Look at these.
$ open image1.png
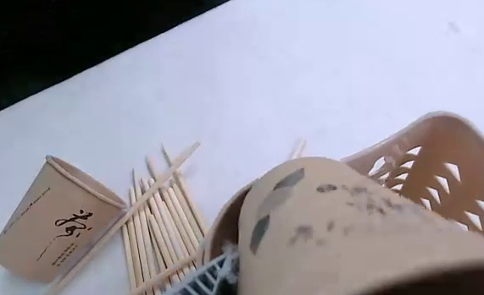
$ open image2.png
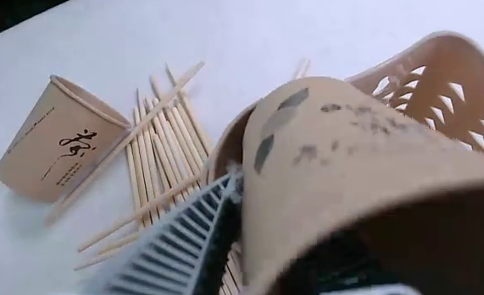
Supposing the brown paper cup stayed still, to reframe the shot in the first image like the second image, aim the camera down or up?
Down
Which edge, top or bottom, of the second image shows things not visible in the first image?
Bottom
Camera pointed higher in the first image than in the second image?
Yes
